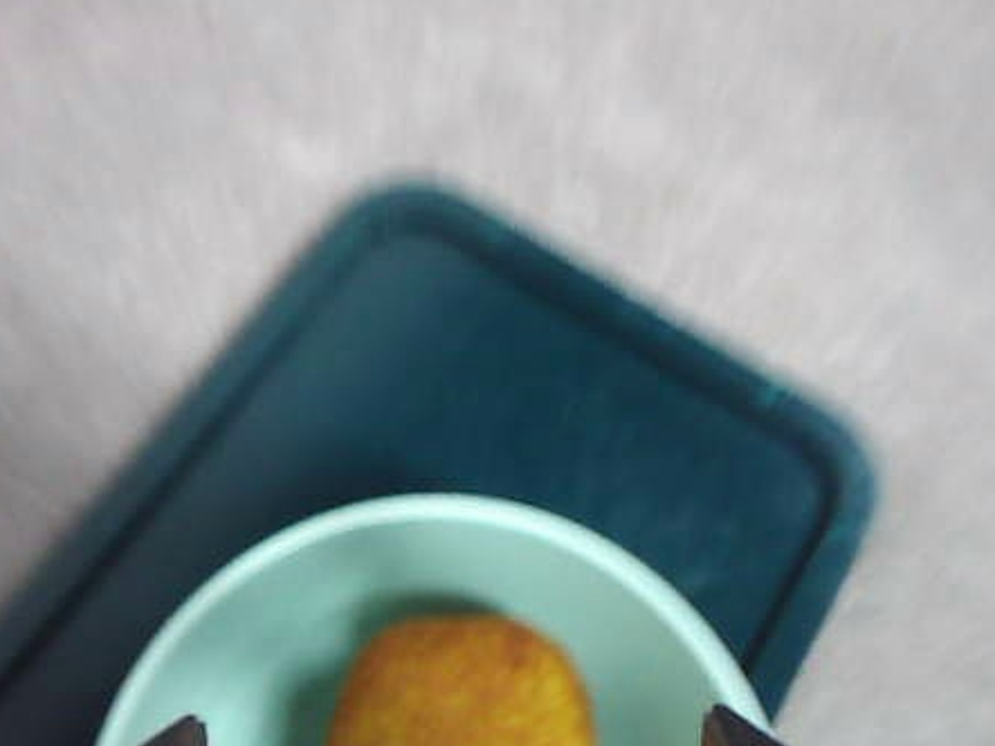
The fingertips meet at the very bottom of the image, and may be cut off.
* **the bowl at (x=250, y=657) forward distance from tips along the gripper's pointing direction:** 85 mm
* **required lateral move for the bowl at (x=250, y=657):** left
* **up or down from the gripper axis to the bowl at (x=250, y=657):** down
